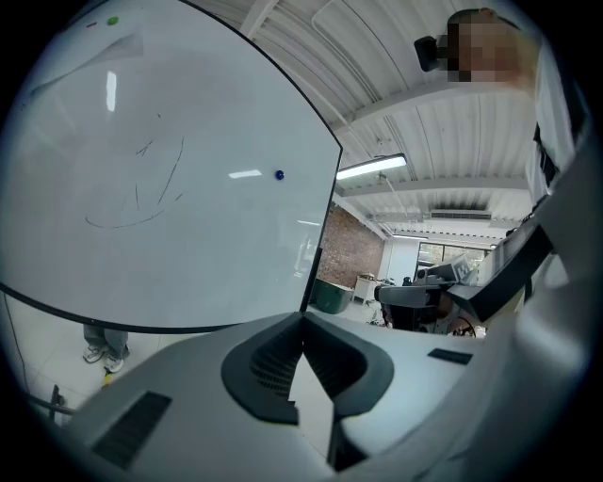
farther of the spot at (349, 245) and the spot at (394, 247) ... The spot at (394, 247)
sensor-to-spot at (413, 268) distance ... 4.76 m
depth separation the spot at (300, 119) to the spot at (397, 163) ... 1.12 m
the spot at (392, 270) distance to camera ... 5.25 m
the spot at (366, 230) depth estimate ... 4.87 m
